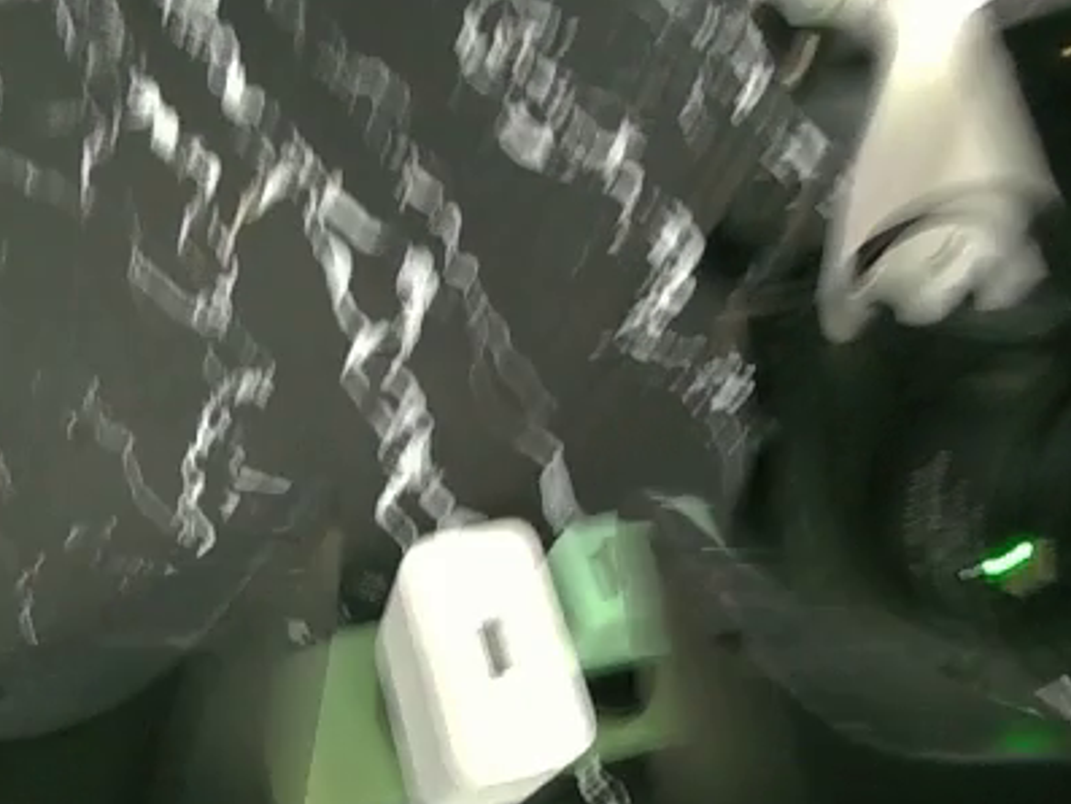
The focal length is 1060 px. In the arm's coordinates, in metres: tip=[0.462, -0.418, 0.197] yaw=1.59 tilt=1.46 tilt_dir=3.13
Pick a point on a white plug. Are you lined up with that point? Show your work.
White plug: pixel (492, 713)
Where the gripper would land if lowered straight down: (354, 772)
Gap right in the picture ≈ 0.022 m
Gap up in the picture ≈ 0.000 m
Picture right, in the arm's axes = (cos(yaw), sin(yaw)) = (cos(1.59), sin(1.59)) = (-0.019, 1.000)
Picture up, in the arm's axes = (-sin(yaw), cos(yaw)) = (-1.000, -0.019)
Move = gap right * picture right + gap up * picture up = 0.022 * (-0.019, 1.000) + 0.000 * (-1.000, -0.019) = (0.000, 0.022) m
New position = tip + move = (0.462, -0.418) + (0.000, 0.022) = (0.462, -0.396) m
Distance to move = sqrt(0.000^2 + 0.022^2) = 0.022 m
Lined up (within 0.02 m)? 0.022 >= 0.02, so no
